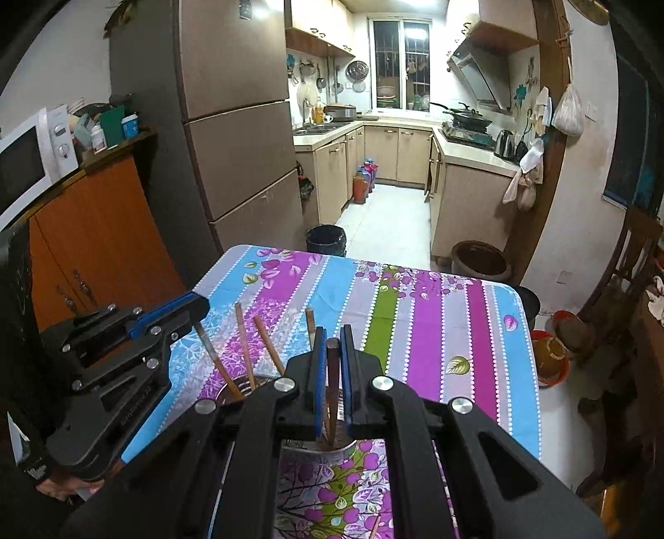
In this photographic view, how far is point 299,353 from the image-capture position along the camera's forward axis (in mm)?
433

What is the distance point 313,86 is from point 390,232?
1883mm

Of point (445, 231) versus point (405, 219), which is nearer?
point (445, 231)

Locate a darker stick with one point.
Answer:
(332, 373)

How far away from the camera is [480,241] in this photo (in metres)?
1.50

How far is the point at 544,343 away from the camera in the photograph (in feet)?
3.12

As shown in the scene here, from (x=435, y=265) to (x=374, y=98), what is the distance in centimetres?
239.6

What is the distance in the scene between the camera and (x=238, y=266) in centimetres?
63.1

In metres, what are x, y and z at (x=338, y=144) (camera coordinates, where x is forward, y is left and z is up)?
(1.865, -0.037, 1.046)

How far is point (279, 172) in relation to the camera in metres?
1.05

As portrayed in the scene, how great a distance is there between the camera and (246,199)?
2.951ft

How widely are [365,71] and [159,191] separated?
294.2 cm

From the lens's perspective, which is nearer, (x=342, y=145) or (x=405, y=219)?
(x=342, y=145)

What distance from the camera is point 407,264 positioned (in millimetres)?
1787

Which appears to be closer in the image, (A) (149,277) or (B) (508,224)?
(A) (149,277)

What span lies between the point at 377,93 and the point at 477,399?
350.6 centimetres

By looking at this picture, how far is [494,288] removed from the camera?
52.2 centimetres

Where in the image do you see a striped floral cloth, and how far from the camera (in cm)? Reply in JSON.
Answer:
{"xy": [436, 332], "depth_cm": 44.7}

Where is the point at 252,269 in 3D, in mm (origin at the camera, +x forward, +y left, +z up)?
(618, 204, 12)
